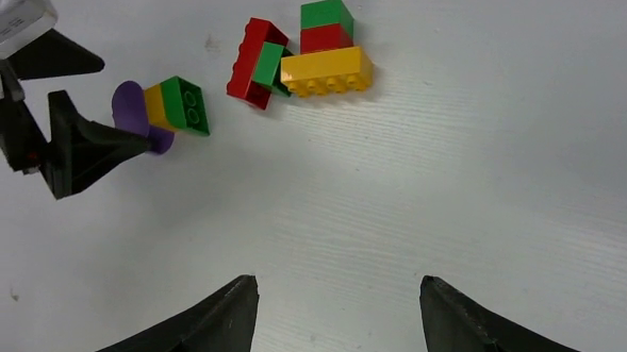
Question: Would nudging the green brick at (183,97) a little to the left in the camera's view make the gap between the green brick at (183,97) and the gripper larger or smaller?
Answer: larger

Question: If you removed whichever of the green brick at (183,97) or the red lego at (330,36) is further right in the image, which would remain?
Answer: the green brick

